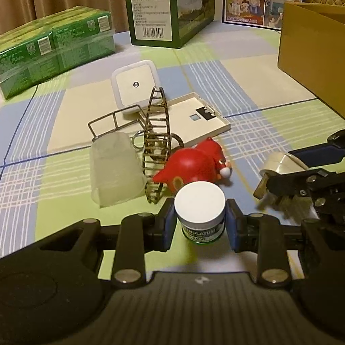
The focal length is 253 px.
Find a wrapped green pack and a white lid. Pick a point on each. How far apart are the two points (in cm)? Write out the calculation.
Wrapped green pack: pixel (52, 45), depth ~ 39.6 cm
White lid: pixel (200, 209), depth ~ 13.8 cm
Difference across the image ~ 36.1 cm
Depth difference = 39.6 - 13.8 = 25.8 cm
Straight-line distance = sqrt(difference across the image**2 + depth difference**2) = sqrt(36.1**2 + 25.8**2) = 44.4 cm
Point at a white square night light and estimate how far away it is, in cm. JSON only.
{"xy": [134, 88], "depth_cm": 31.5}
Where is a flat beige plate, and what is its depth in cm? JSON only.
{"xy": [194, 122], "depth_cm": 32.0}
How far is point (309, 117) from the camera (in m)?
0.329
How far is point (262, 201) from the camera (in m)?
0.227
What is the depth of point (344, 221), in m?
0.114
